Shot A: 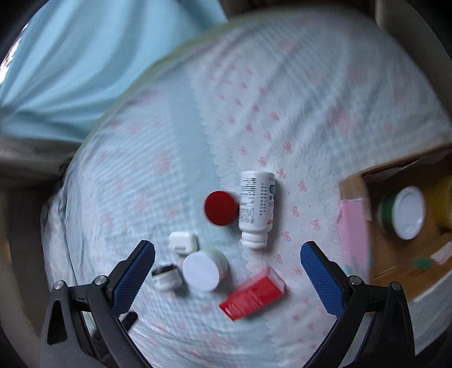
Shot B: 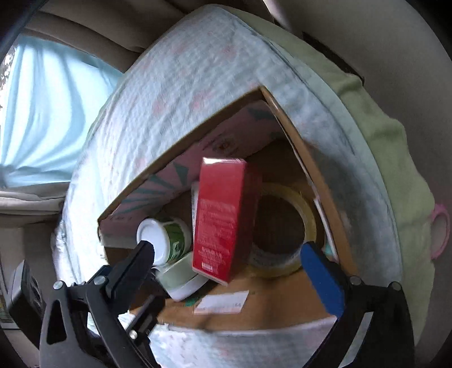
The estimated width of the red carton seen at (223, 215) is 2 in.
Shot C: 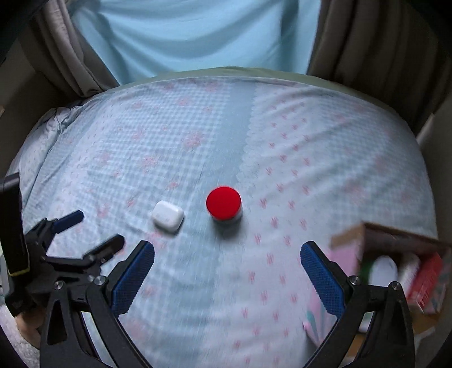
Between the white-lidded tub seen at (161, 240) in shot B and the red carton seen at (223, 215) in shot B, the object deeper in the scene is the white-lidded tub.
